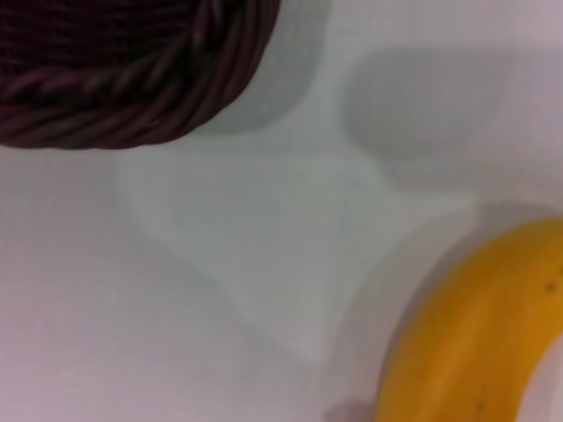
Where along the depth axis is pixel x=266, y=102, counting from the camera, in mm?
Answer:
253 millimeters
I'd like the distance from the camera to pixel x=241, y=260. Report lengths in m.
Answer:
0.254 meters
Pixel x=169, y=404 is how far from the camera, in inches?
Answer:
9.9 inches
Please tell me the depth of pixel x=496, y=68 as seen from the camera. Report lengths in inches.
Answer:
10.0 inches
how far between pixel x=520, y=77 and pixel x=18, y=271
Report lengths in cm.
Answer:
23.2 centimeters
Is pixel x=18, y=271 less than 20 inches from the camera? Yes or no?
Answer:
Yes
